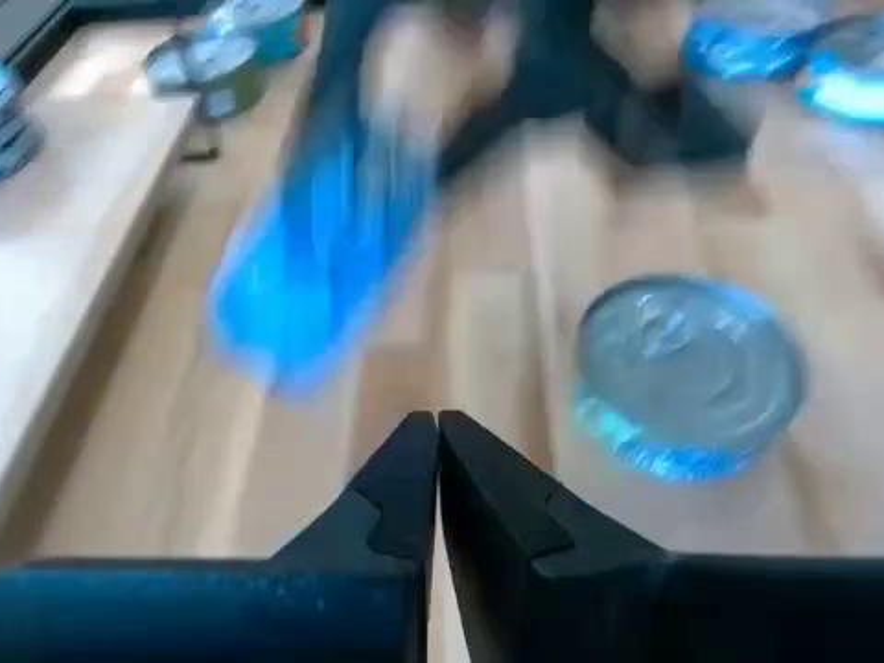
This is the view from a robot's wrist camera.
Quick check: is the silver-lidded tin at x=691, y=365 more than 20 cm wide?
no
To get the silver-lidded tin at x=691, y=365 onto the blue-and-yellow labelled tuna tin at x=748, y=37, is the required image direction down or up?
up
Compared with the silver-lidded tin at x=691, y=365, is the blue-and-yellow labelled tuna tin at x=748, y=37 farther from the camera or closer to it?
farther
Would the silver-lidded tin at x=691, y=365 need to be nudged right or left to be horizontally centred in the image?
left
